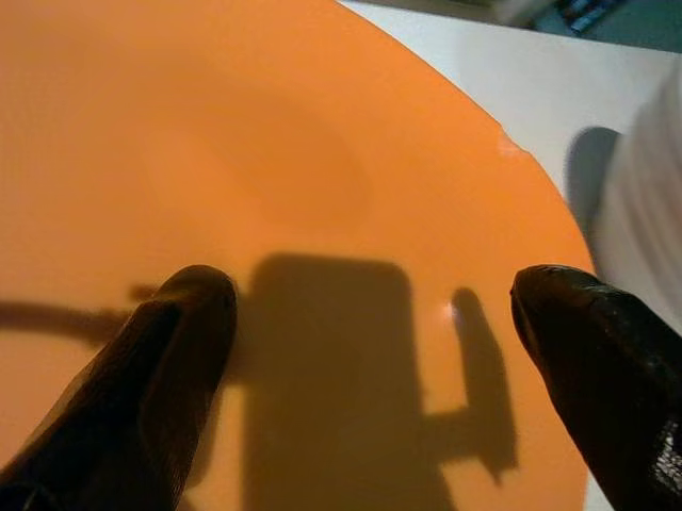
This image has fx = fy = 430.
The image puts pixel (333, 70) at a depth of 138 mm.
Of pixel (648, 281) and pixel (499, 68), the one sitting further away is pixel (499, 68).
Pixel (174, 402) lies at roughly 68 mm from the camera.
The z-distance from the camera to pixel (335, 78) is 137 mm.
The distance between the lens and pixel (371, 43) is 149 mm.
